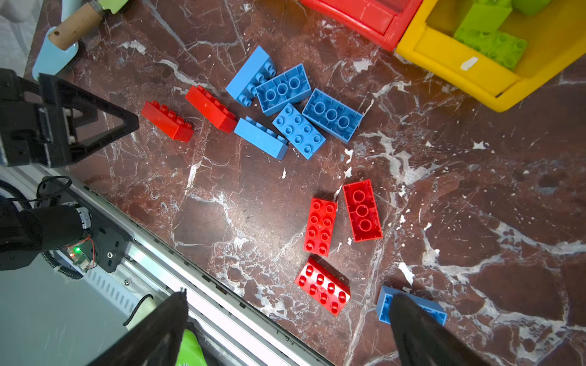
A guess about which side of the red lego at (x=359, y=195) the blue brick at (x=257, y=70) is on turned out correct. Which side was guessed, right or left? left
For the blue brick at (x=257, y=70) to have a smaller x coordinate than the red lego at (x=359, y=195), which way must the x-axis increase across the image: right or left? right
Would a line sliding down from the top of the photo reach the blue brick at (x=257, y=70) before the glossy red brick at (x=324, y=287)? yes
